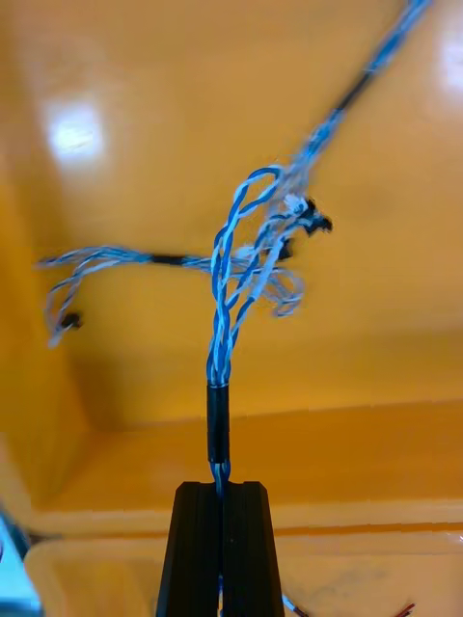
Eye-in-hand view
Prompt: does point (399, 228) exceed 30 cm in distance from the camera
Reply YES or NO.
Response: NO.

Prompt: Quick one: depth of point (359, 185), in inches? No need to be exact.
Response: Approximately 7 in.

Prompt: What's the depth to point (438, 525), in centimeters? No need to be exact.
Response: Approximately 18 cm.

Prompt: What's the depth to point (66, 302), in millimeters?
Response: Approximately 218 mm.

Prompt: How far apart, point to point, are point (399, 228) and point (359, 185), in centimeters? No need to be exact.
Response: Approximately 3 cm.

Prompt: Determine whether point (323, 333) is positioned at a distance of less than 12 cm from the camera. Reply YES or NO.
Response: NO.

